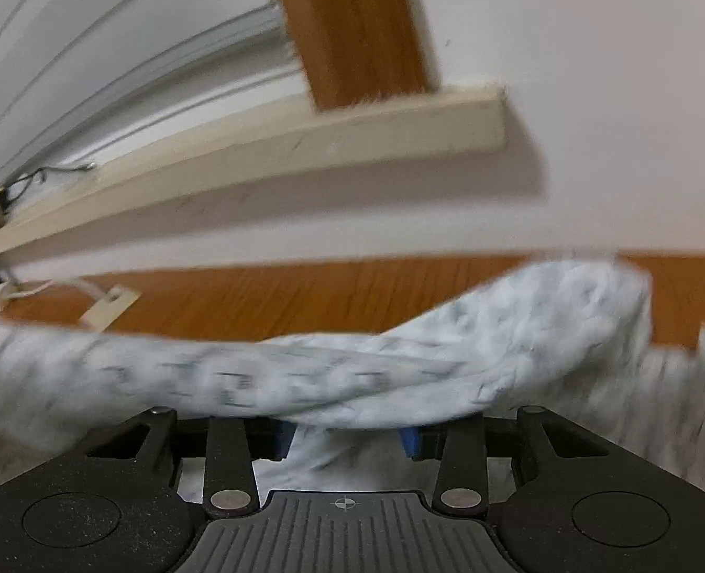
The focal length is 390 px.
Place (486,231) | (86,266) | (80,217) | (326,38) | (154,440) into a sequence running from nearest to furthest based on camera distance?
(154,440) → (326,38) → (486,231) → (80,217) → (86,266)

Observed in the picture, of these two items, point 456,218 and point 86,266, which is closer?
point 456,218

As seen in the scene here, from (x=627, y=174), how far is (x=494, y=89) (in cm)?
10.6

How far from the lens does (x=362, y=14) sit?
0.179 meters

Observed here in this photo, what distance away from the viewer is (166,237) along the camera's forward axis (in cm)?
34.2

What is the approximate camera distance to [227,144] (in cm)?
22.5

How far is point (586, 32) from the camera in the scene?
156 mm

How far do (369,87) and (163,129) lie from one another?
28.2 cm

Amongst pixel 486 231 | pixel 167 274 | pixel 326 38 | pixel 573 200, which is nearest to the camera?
pixel 326 38

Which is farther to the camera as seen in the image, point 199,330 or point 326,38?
point 199,330

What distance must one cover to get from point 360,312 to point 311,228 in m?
0.086

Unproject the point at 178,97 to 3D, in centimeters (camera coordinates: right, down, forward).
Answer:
(-17.9, -19.7, 34.7)

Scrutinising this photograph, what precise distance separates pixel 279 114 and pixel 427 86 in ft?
0.341

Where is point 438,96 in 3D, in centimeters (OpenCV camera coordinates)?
(4.5, -10.0, 18.7)

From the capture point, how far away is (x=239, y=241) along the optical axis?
31.7 centimetres

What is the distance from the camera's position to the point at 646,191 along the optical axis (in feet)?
0.649

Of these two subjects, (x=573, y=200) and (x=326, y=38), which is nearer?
(x=326, y=38)

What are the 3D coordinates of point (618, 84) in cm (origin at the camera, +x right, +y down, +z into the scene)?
(15.4, -11.7, 16.7)

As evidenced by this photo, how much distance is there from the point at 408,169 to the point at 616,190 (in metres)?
0.138

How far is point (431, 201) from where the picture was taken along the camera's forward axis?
0.252 metres

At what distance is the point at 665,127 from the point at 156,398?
282mm

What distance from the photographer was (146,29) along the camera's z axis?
28.6 cm

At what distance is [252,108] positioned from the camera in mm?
326
